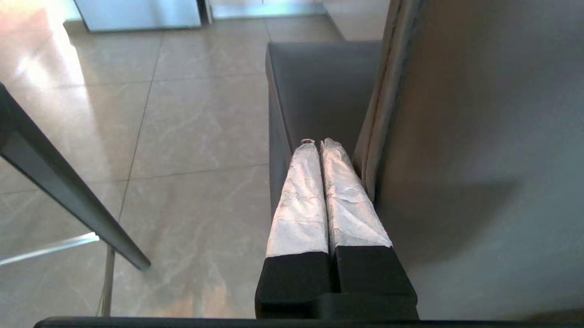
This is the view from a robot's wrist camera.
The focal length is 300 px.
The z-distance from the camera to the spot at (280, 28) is 1.75 m.
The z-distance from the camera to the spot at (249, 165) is 1.02 m.
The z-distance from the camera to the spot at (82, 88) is 1.26 m.
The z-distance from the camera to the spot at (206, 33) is 1.67 m.
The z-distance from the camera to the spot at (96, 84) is 1.28 m.
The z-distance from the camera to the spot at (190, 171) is 0.99 m.
